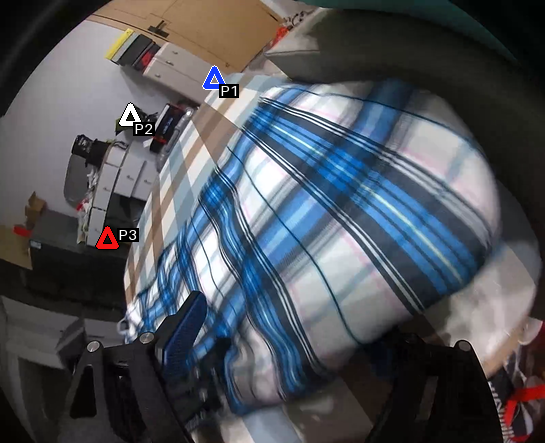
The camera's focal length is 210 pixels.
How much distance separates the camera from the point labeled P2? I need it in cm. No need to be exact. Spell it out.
one hundred four centimetres
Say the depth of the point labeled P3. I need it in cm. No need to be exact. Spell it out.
one hundred thirty-eight centimetres
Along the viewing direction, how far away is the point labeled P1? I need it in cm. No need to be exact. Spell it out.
one hundred one centimetres
